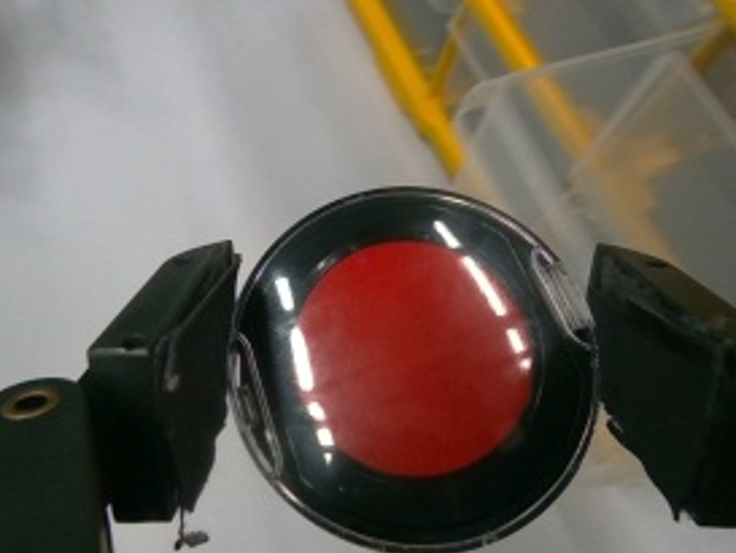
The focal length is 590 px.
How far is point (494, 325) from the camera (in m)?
0.081
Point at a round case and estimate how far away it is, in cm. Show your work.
Location: (411, 379)
Endpoints: (230, 370), (594, 370)
Size in the image = 594 - 230 = 364 px
Real size: about 5.0 cm
Distance = focal length * real size / size in the image = 590 * 5.0 / 364 = 8.1 cm
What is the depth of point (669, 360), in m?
0.075
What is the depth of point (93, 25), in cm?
41.2
